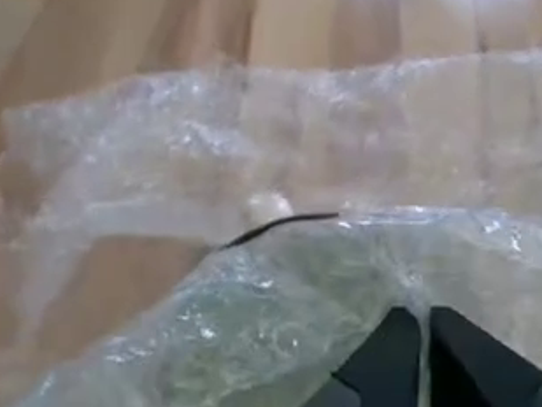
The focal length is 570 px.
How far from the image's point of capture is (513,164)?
12.55 inches

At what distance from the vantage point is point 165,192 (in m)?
0.315

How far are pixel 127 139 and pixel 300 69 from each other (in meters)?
0.113

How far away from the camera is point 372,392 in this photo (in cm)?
6.9

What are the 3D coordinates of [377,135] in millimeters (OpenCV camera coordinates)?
(64, -40, 333)

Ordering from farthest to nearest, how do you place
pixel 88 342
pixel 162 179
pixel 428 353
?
pixel 162 179 → pixel 88 342 → pixel 428 353

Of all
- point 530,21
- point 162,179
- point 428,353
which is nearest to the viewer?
point 428,353

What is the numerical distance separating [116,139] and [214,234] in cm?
8.4

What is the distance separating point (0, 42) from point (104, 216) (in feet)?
0.491

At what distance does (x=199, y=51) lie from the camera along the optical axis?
1.235 ft

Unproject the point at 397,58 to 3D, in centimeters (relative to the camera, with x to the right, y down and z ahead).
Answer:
(8.3, -9.5, 37.1)

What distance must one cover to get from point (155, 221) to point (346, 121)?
124mm

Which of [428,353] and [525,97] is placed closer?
[428,353]

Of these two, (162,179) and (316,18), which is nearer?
(162,179)

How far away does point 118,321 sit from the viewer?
0.274 m

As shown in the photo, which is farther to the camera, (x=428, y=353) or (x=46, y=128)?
(x=46, y=128)

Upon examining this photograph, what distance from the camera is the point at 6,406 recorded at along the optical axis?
255mm

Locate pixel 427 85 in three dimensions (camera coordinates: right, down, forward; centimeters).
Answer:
(10.0, -7.6, 35.7)

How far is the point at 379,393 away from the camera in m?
0.069

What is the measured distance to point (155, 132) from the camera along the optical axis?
0.339m

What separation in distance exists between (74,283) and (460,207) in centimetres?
19.9

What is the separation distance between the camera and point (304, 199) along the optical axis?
309 mm

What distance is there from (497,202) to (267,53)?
17.4 cm
